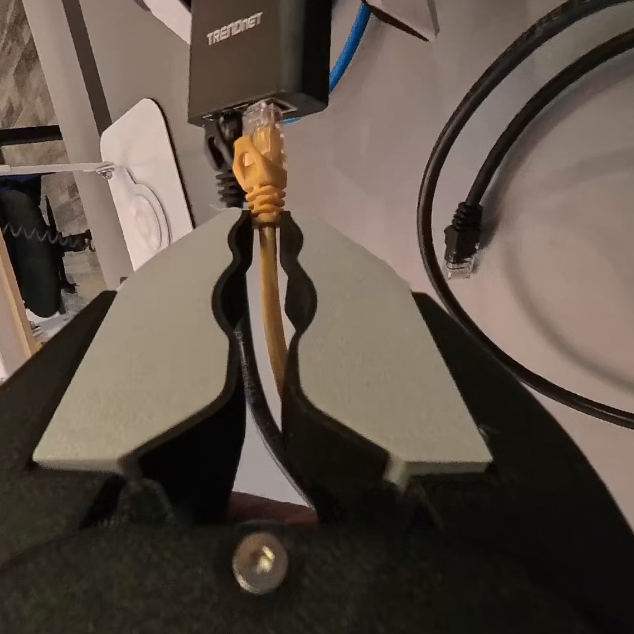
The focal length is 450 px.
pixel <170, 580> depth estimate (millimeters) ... 51
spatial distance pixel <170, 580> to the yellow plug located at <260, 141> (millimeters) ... 109
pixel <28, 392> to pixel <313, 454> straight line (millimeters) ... 47
